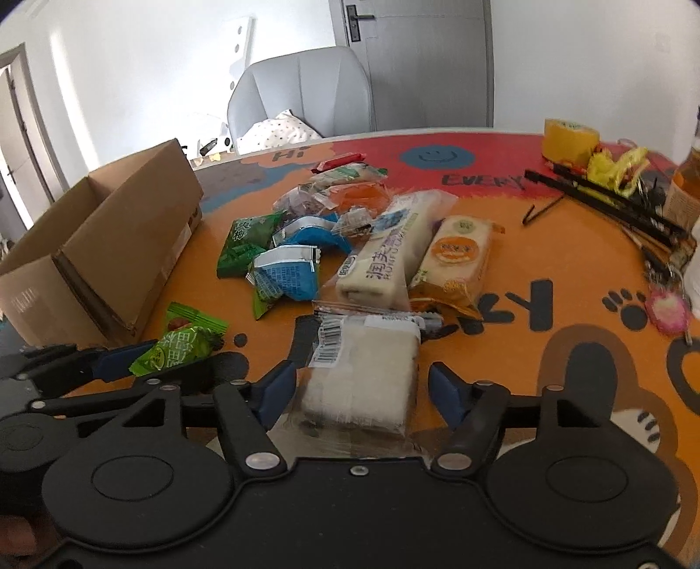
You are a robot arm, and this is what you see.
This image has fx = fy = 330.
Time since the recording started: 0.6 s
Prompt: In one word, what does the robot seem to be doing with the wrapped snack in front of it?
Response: Grasping

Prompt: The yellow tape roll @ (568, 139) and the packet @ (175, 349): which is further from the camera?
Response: The yellow tape roll

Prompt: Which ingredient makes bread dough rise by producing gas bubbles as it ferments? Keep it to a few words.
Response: Yeast

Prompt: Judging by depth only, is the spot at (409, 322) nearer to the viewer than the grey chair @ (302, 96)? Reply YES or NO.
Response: YES

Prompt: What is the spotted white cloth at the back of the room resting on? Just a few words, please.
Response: On the grey chair

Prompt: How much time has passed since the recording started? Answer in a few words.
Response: 0.6 s

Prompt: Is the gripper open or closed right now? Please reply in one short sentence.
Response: The gripper is open.

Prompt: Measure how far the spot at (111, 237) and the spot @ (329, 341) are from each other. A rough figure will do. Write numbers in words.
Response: Eighteen centimetres

